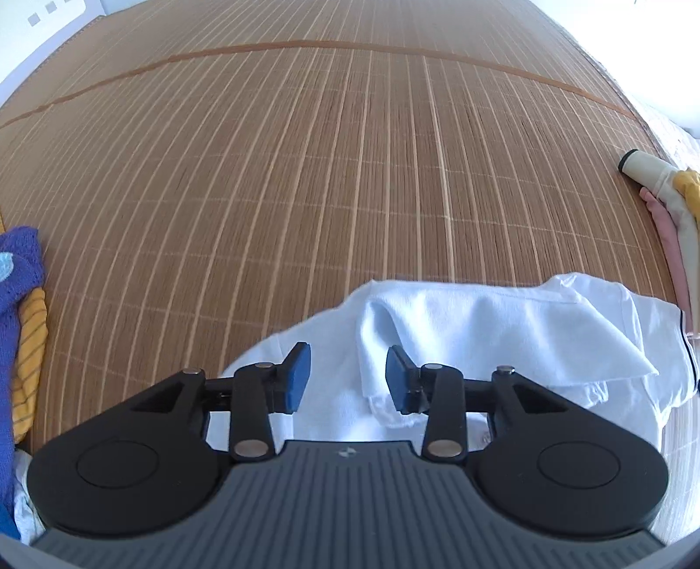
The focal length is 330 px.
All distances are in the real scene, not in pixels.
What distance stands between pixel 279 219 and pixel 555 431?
0.693 feet

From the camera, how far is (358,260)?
0.214m

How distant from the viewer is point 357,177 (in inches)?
9.61

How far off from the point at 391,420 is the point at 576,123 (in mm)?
400

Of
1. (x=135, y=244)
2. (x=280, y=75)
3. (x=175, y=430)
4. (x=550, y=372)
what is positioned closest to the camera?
(x=175, y=430)

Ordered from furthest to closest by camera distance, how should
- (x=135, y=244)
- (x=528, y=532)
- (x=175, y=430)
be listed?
(x=135, y=244)
(x=175, y=430)
(x=528, y=532)

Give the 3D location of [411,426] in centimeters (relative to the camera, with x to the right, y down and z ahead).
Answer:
(3.2, 7.5, 15.8)

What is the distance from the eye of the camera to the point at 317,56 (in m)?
0.327

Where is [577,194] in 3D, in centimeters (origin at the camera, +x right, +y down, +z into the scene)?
(21.5, -8.5, 24.7)

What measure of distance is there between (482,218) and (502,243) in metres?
0.025

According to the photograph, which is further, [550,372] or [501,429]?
[550,372]

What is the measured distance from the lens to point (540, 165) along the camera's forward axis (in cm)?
25.9

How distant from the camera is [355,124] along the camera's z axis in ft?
0.889

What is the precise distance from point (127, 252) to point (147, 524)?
0.800 feet

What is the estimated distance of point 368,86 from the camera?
298mm

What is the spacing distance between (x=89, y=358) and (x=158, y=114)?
274mm

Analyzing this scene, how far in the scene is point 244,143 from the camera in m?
0.262

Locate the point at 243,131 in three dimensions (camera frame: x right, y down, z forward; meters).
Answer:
(-0.099, -0.141, 0.269)

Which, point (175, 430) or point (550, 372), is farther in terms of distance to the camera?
point (550, 372)

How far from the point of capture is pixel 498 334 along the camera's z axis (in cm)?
16.9

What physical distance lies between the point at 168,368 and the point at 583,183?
15.29 inches

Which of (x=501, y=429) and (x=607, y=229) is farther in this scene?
(x=607, y=229)

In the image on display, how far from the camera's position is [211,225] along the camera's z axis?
22.7 cm
